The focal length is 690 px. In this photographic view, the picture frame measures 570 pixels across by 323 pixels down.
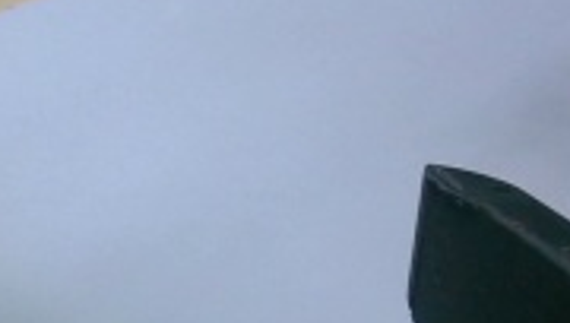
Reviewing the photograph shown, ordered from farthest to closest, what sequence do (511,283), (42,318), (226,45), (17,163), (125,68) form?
(226,45) → (125,68) → (17,163) → (42,318) → (511,283)

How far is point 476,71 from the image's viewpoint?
477 millimetres

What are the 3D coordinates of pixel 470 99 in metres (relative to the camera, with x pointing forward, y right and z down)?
(0.451, 0.109, -0.038)

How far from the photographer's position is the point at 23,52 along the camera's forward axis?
421 millimetres

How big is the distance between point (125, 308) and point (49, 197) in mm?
78

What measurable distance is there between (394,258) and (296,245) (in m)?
0.046

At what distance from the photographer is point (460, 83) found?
46.4cm

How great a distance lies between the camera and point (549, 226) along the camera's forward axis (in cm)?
8.9

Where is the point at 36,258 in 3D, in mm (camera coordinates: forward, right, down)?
(304, -115, 45)

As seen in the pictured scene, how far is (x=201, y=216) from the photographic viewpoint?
0.341 m

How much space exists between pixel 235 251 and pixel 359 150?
0.349ft

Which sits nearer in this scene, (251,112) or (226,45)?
(251,112)

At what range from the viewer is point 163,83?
418mm

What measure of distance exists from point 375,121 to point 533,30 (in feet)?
0.574

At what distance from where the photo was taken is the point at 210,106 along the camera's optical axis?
40.9 cm

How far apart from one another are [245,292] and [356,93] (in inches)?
6.86

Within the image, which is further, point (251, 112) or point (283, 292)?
point (251, 112)

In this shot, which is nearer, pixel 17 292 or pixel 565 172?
pixel 17 292

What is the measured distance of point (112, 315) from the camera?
0.947 ft

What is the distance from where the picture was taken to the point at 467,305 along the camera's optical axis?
0.097 metres

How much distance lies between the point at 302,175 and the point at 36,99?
160mm

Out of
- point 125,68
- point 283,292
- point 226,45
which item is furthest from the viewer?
point 226,45

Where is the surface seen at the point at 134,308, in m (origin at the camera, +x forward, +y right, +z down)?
(0.294, -0.065, 0.064)
